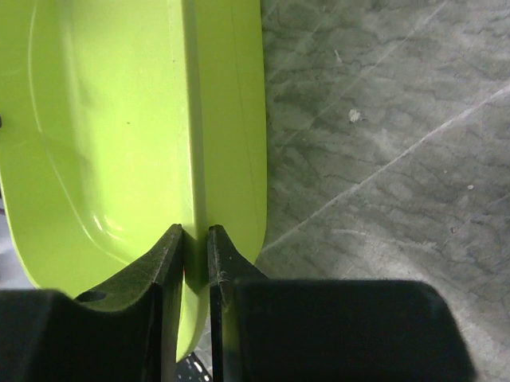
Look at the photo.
fingertips—the green tub near (123, 79) distance? Give it in centimeters. 18.5 cm
